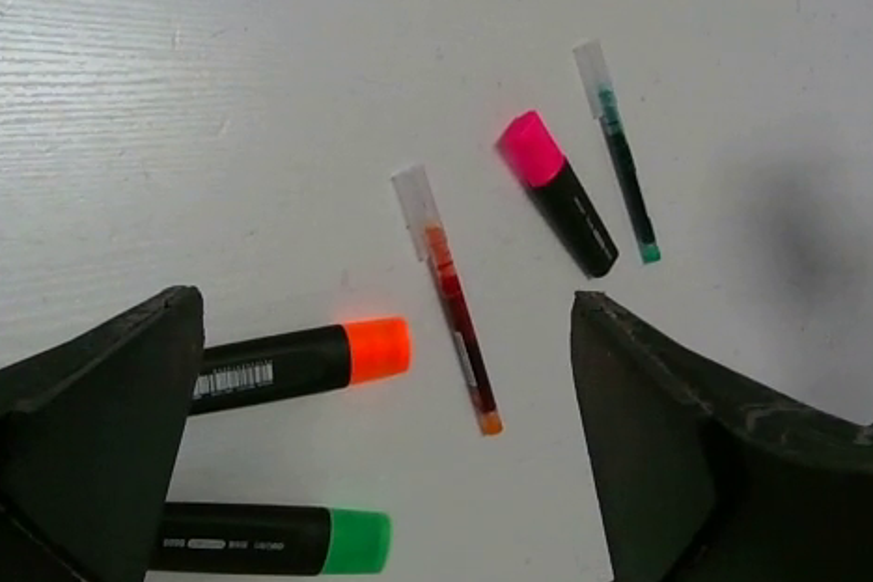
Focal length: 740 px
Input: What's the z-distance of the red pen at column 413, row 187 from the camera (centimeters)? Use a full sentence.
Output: Along the camera's viewing axis, the red pen at column 413, row 187 is 35.0 centimetres out.
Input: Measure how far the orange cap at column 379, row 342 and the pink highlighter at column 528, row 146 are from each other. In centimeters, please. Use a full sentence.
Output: As the crow flies, the orange cap at column 379, row 342 to the pink highlighter at column 528, row 146 is 13.4 centimetres.
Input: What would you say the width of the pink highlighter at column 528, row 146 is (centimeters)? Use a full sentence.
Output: The pink highlighter at column 528, row 146 is approximately 2.6 centimetres in width.
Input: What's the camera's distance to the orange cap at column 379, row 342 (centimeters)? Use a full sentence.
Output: The depth at the orange cap at column 379, row 342 is 31.9 centimetres.
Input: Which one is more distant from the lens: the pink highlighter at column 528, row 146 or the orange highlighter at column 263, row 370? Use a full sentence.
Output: Between the pink highlighter at column 528, row 146 and the orange highlighter at column 263, row 370, the greater distance from the camera belongs to the pink highlighter.
